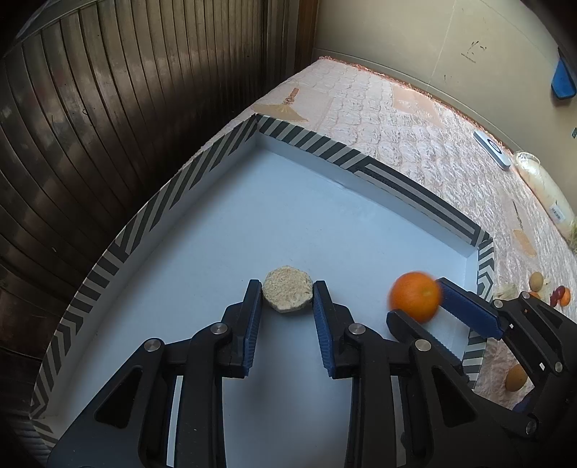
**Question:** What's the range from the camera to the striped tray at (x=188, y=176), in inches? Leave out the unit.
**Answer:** 5.2

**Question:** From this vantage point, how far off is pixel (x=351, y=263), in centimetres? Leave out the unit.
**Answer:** 14.2

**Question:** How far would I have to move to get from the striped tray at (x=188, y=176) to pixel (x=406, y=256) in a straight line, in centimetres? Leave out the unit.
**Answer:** 16.4

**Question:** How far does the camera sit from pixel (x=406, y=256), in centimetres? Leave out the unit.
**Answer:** 14.7

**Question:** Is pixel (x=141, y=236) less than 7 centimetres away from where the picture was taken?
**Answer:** No

